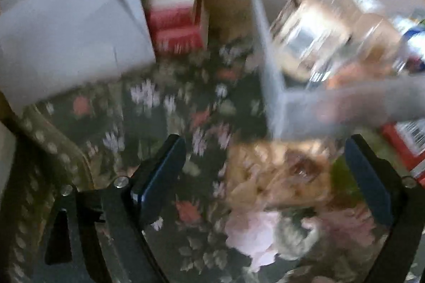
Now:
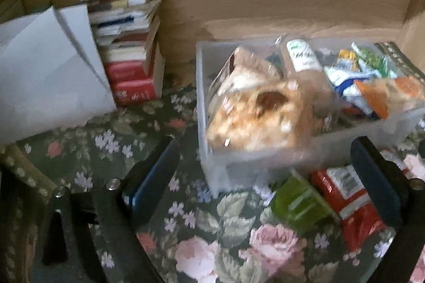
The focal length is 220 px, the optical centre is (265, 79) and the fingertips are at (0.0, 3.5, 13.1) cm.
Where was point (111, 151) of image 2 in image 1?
[150, 105]
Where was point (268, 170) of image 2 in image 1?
[337, 119]
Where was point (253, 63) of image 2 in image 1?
[319, 2]
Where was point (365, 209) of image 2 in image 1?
out of view
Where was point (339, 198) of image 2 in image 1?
[411, 154]
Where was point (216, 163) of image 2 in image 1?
[289, 101]
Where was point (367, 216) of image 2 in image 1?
out of view
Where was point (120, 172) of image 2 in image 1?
[160, 130]
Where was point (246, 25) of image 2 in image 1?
out of view
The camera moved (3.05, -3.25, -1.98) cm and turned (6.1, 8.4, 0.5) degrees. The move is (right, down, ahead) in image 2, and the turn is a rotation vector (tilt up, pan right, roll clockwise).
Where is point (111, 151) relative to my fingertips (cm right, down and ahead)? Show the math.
Same point in image 1: (150, 105)
Lens distortion: too large to triangulate
Depth by eye: about 17.7 cm
Right of the camera: about -15.9 cm
Down from the camera: about 7.5 cm
Offset = (right, down, depth) - fingertips = (-15.9, 7.5, 17.7) - (0.0, 3.5, 13.1) = (-15.9, 4.0, 4.6) cm
Would closing now pinch that exact spot? no
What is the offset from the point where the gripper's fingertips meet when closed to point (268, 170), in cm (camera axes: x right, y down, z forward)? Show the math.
Same point in image 1: (337, 119)
Lens distortion: too large to triangulate
Depth by eye: about 17.0 cm
Right of the camera: about 0.2 cm
Down from the camera: about 7.6 cm
Offset = (right, down, depth) - fingertips = (0.2, 7.6, 17.0) - (0.0, 3.5, 13.1) = (0.2, 4.1, 3.9) cm
Would closing now pinch that exact spot? no
